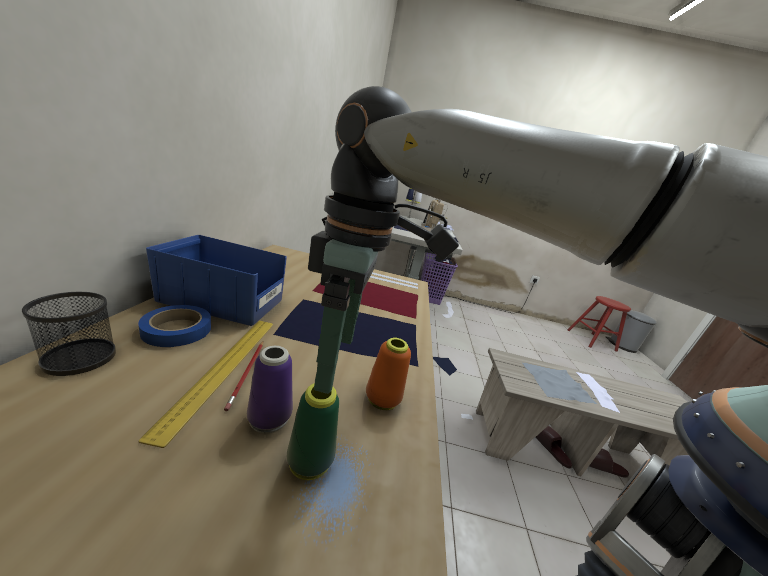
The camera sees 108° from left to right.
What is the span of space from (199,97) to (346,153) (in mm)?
678

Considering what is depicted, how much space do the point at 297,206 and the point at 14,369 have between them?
3.545 ft

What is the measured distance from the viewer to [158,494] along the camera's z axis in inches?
11.97

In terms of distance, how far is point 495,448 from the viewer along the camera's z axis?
4.409ft

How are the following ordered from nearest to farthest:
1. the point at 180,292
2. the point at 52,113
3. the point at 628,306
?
1. the point at 52,113
2. the point at 180,292
3. the point at 628,306

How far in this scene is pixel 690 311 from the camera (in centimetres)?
254.0

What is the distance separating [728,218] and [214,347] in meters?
0.636

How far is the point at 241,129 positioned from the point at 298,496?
36.15 inches

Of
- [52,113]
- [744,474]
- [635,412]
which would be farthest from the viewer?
[635,412]

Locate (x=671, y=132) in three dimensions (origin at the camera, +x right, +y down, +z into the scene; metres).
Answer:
(2.496, -1.350, 2.436)

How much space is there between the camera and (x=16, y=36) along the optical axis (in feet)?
1.173

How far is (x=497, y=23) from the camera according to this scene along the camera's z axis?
91.19 inches

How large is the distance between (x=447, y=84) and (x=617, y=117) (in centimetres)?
150.5

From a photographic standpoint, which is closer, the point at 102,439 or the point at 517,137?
the point at 517,137

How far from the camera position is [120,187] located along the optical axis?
0.527 metres

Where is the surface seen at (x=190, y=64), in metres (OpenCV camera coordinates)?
(-0.419, -0.484, 0.608)

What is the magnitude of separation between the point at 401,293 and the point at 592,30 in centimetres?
295.0

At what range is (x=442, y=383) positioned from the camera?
1.790m

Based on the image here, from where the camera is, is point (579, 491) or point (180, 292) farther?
point (579, 491)

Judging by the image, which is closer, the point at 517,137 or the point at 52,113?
the point at 517,137

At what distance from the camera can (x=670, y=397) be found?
1.418 m

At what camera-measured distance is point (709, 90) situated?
7.566ft

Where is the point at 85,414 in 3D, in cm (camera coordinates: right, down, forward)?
(-38.9, 16.5, 36.5)
